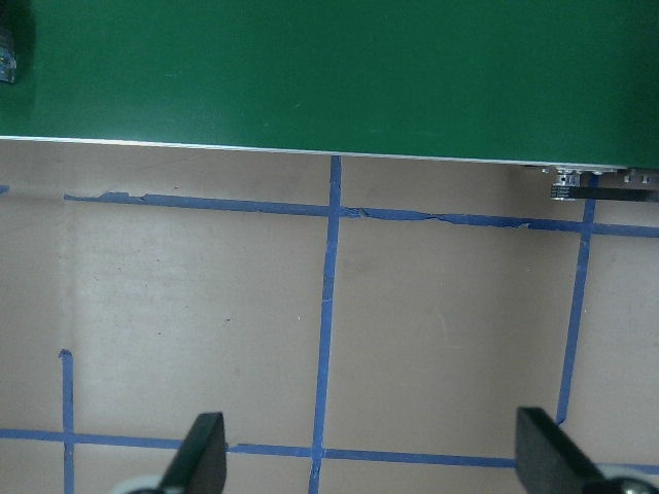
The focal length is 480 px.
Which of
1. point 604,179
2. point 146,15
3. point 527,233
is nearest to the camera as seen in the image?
point 146,15

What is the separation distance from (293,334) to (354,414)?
3.90 inches

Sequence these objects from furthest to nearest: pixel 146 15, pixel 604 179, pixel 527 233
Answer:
pixel 527 233, pixel 604 179, pixel 146 15

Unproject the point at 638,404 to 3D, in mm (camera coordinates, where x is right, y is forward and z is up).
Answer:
(297, 464, -158)

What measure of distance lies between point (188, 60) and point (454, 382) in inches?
14.47

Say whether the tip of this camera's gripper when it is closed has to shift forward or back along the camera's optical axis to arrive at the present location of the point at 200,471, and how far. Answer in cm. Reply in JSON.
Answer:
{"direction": "back", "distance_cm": 4.2}

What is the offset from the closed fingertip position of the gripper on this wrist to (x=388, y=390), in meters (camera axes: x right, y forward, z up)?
(0.040, 0.302, -0.082)

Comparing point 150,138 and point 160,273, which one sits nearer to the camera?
point 150,138

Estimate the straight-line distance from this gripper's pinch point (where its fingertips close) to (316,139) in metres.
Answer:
0.24

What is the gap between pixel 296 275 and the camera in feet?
1.47

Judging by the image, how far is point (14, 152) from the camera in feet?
1.41

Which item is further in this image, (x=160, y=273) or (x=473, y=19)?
(x=160, y=273)

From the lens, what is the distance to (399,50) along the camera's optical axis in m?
0.35

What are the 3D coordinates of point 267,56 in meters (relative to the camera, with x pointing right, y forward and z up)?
(-0.051, 0.355, 0.140)

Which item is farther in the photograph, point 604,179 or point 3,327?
point 3,327

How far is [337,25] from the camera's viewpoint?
0.35 m

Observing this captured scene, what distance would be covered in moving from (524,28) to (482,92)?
2.20 inches

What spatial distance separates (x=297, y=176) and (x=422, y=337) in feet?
0.63

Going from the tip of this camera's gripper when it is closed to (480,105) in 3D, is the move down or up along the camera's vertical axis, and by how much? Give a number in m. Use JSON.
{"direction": "up", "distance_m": 0.164}

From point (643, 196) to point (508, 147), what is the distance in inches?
5.03

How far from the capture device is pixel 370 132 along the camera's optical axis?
35.9cm

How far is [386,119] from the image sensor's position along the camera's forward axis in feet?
1.18

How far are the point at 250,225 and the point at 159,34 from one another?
173mm

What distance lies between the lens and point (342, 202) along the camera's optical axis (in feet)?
1.44

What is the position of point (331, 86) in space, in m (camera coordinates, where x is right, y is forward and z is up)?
(-0.004, 0.356, 0.118)

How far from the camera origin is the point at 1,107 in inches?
14.03

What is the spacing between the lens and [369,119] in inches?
14.10
